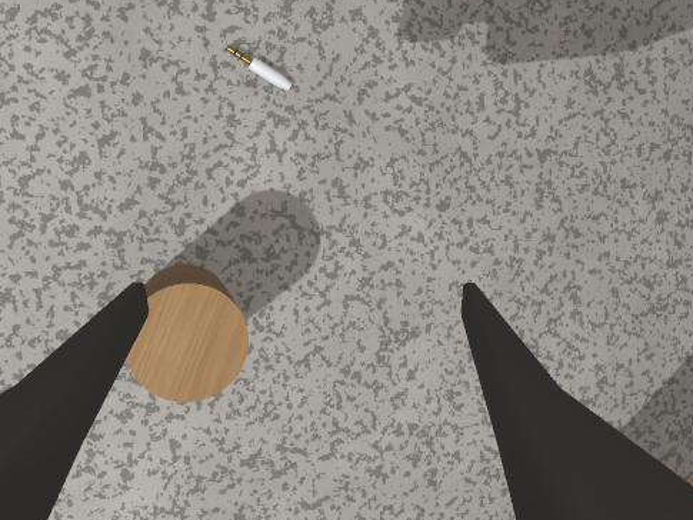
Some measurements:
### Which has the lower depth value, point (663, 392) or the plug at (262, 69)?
the plug at (262, 69)

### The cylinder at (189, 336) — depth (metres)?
about 0.254 metres

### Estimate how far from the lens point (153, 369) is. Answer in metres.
about 0.252 metres

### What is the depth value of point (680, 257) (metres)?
about 0.408 metres

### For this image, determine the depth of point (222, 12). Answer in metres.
about 0.320 metres

